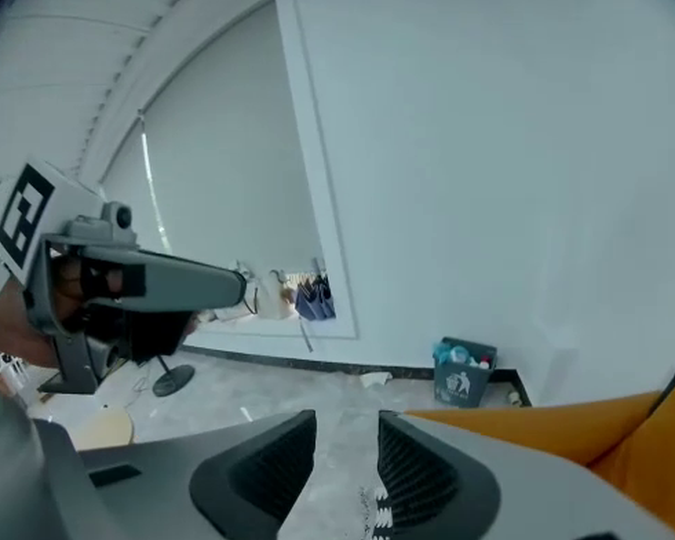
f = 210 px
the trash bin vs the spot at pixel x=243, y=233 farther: The spot at pixel x=243, y=233.
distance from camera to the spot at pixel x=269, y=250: 132.2 cm.
